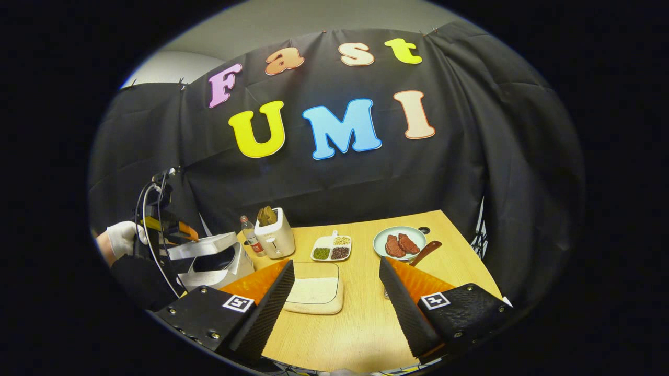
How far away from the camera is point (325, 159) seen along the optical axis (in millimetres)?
821

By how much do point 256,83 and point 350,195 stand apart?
2.949 feet

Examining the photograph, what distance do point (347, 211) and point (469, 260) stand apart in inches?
26.02

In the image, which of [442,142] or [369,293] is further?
[442,142]

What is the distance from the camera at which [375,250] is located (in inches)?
22.82

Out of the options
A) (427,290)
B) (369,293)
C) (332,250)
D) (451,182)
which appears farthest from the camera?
(451,182)

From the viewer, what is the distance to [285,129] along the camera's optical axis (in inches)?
30.50

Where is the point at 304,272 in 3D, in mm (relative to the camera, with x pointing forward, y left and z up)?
(486, 102, -300)

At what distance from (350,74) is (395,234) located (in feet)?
2.94

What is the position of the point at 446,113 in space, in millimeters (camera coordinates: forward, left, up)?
(670, -598, 483)

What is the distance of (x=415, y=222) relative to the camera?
27.63 inches

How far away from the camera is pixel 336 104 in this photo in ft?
2.40

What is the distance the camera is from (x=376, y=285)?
1.372 feet

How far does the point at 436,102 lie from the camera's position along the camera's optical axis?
0.66 m

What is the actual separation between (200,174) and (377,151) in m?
1.08

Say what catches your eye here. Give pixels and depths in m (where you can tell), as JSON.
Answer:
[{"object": "wooden spoon", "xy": [426, 251], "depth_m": 0.319}, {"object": "wooden table", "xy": [360, 329]}, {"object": "white toaster", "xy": [276, 237], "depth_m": 0.575}, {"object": "small bottle", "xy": [250, 241], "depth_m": 0.602}, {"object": "cooker", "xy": [214, 258]}]

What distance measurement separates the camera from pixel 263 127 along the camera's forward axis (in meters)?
0.77

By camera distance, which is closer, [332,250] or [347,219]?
[332,250]
